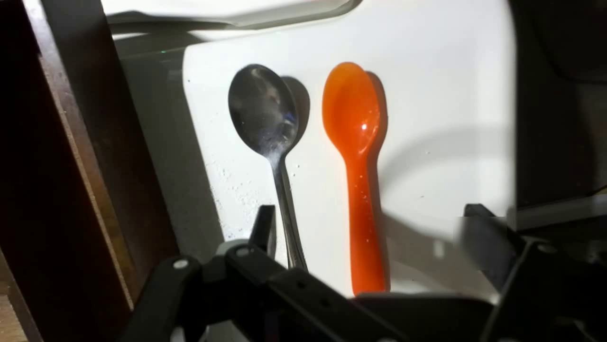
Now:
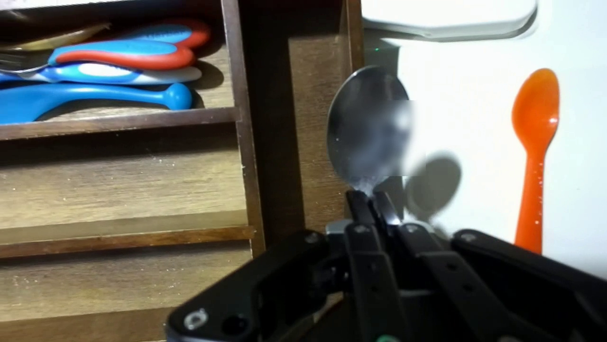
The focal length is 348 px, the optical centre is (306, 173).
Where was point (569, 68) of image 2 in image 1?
[391, 57]
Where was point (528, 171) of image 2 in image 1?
[352, 184]
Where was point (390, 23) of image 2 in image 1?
[177, 17]
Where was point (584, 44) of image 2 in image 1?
[407, 25]
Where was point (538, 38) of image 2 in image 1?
[351, 21]
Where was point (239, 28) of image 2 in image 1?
out of view
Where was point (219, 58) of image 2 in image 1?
out of view
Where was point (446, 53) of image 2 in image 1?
[237, 51]
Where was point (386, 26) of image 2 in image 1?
[174, 20]
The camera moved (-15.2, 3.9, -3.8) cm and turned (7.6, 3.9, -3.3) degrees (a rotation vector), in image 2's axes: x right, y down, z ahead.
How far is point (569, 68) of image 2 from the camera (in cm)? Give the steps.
Match in image 1: (391, 57)
Lens distortion: small
Corrected for the turn = (391, 57) rotated by (-7.6, -3.9, 3.3) degrees = (369, 112)
Parallax in x = 369 - 569 = -200 px
Pixels from centre = 369 - 306 = 63 px
Depth = (focal length * move right - pixels from centre * move ahead) / parallax = (348 * (-15.2) - 63 * (-3.8)) / (-200) = (-5289.6 - (-239.4)) / (-200) = -5050.2 / (-200) = 25.3 cm
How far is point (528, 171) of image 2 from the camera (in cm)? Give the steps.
Match in image 1: (352, 184)
Lens distortion: small
Corrected for the turn = (352, 184) rotated by (-7.6, -3.9, 3.3) degrees = (326, 232)
Parallax in x = 326 - 528 = -202 px
Pixels from centre = 326 - 306 = 20 px
Depth = (focal length * move right - pixels from centre * move ahead) / parallax = (348 * (-15.2) - 20 * (-3.8)) / (-202) = (-5289.6 - (-76)) / (-202) = -5213.6 / (-202) = 25.8 cm
